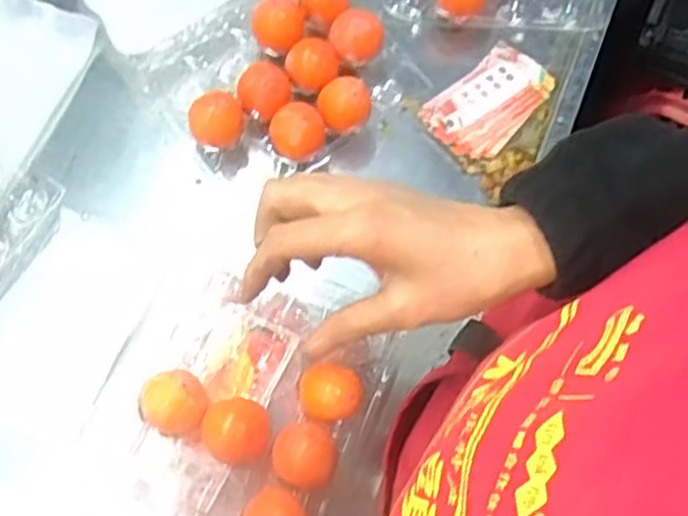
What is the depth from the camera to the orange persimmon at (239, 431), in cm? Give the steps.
Edges: (200, 431), (270, 431)
True size across the line of sight ≈ 4.6 cm
Size in pixels = 270 - 200 = 70 px
Focal length ≈ 740 px
Distance = focal length * true size / size in pixels = 740 * 4.6 / 70 = 48.6 cm
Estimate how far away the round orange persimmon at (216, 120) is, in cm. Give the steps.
Edges: (217, 90), (217, 150)
True size across the line of sight ≈ 4.9 cm
Size in pixels = 150 - 90 = 60 px
Distance = focal length * true size / size in pixels = 740 * 4.9 / 60 = 60.4 cm
